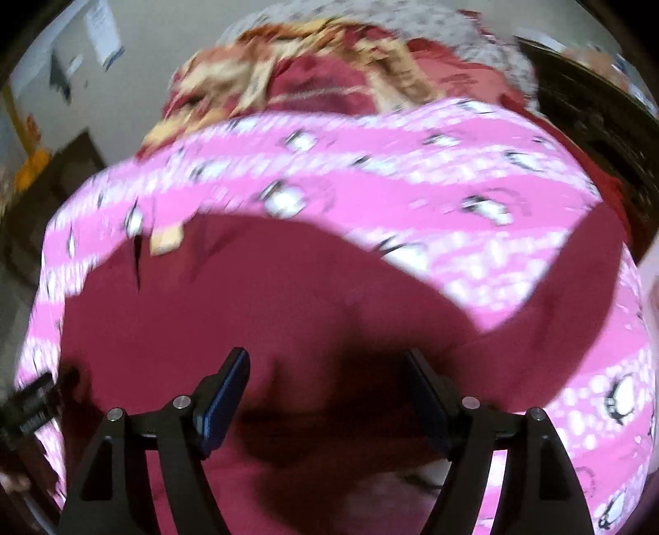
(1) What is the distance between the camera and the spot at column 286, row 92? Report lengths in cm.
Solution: 49.0cm
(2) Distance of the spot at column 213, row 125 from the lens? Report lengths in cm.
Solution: 34.0cm
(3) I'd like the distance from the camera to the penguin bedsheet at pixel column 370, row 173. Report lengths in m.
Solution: 0.227m
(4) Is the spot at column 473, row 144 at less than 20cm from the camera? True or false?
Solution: false
